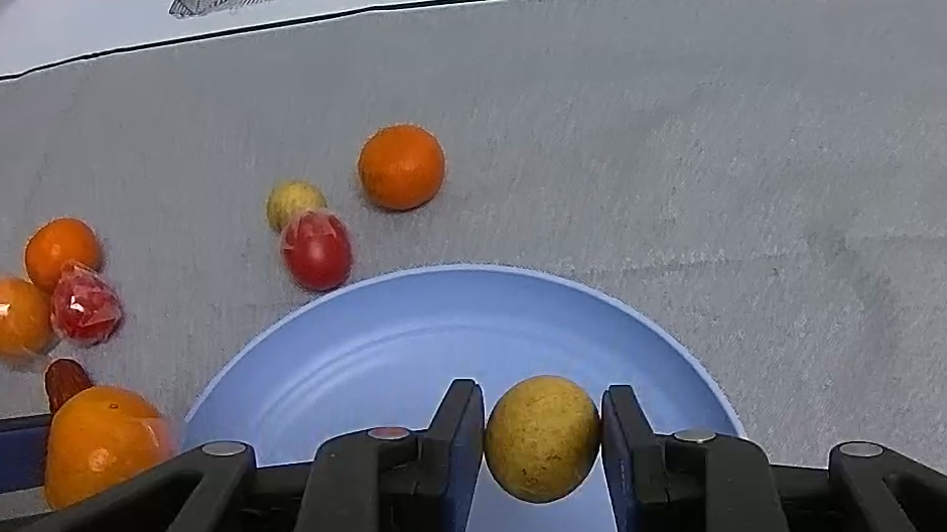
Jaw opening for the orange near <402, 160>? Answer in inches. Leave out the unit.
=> 1.5
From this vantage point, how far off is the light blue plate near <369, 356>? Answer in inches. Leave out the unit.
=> 10.9
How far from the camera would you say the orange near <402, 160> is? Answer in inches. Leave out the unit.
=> 12.9
